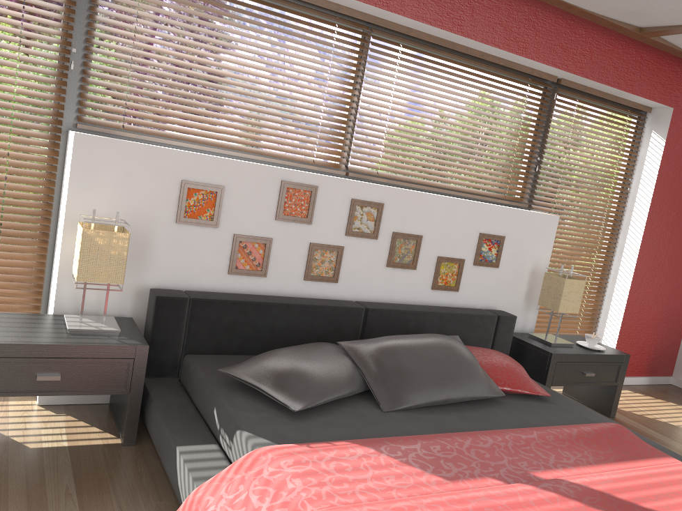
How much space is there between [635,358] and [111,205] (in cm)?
405

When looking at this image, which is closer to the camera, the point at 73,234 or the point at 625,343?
the point at 73,234

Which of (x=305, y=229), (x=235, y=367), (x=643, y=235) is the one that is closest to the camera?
(x=235, y=367)

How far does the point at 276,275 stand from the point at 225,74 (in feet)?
3.39

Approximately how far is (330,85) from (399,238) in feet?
3.01

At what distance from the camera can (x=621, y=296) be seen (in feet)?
15.3

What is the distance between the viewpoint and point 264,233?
3069 millimetres

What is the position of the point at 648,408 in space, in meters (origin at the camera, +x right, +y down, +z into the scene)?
(2.14, 1.06, 4.30)

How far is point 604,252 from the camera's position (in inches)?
185

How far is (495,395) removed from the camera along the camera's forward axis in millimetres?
2862

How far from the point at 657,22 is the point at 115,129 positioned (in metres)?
3.01

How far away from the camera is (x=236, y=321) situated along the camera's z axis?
2890 millimetres

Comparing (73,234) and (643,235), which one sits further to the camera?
(643,235)

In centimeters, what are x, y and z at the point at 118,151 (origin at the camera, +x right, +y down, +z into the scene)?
(-96, -45, 268)

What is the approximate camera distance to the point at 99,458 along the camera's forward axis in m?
2.37

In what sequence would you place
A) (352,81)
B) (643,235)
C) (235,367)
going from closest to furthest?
1. (235,367)
2. (352,81)
3. (643,235)

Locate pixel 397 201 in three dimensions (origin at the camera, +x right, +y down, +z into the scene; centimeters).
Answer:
(31, -30, 339)

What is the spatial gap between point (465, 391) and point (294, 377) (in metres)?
0.81

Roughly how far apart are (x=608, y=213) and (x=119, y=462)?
12.7 feet

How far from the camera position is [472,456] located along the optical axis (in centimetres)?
216

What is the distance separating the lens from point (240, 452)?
207cm

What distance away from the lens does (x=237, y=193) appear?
2965mm

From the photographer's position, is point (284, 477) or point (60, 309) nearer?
point (284, 477)
